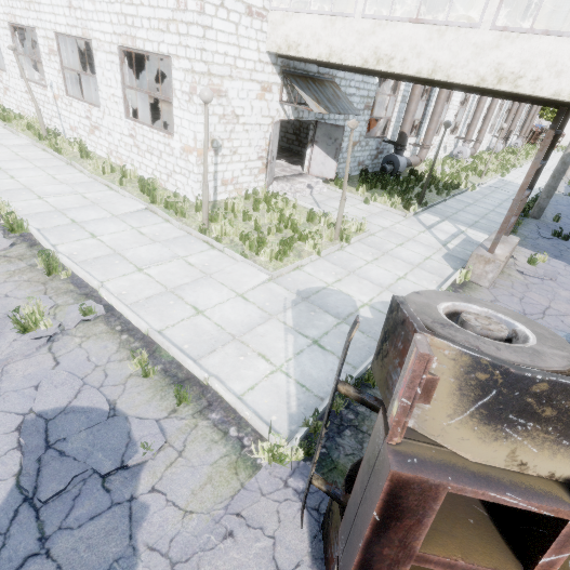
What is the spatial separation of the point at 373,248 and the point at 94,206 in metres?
8.27

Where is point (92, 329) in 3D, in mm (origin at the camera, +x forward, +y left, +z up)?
(5946, 3210, -754)

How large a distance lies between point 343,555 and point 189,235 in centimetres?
832

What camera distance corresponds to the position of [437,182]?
64.5 ft

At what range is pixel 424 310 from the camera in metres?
2.61

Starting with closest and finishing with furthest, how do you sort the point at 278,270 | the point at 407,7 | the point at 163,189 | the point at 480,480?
the point at 480,480, the point at 278,270, the point at 163,189, the point at 407,7

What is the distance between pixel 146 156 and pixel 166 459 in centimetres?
1128

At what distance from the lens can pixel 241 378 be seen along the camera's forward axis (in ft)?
17.8

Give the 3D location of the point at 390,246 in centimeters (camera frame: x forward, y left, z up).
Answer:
(1092, -340, 123)

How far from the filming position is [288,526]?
3.67 metres

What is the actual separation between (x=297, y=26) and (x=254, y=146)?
3691 mm

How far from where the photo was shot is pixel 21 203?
9.77 meters

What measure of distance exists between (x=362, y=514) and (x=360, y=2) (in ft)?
36.0

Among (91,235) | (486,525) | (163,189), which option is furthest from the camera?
(163,189)

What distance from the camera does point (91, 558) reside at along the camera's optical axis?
129 inches

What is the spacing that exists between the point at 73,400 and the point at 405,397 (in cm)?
449

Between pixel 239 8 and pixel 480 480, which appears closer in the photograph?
pixel 480 480

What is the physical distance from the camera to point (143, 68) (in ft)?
85.2

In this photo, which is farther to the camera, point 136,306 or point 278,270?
point 278,270

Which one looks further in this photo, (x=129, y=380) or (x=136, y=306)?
(x=136, y=306)

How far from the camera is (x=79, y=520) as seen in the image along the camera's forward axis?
3.52 m

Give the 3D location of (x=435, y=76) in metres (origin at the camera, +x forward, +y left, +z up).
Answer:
(8.30, -3.61, 4.97)

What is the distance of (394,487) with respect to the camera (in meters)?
2.00
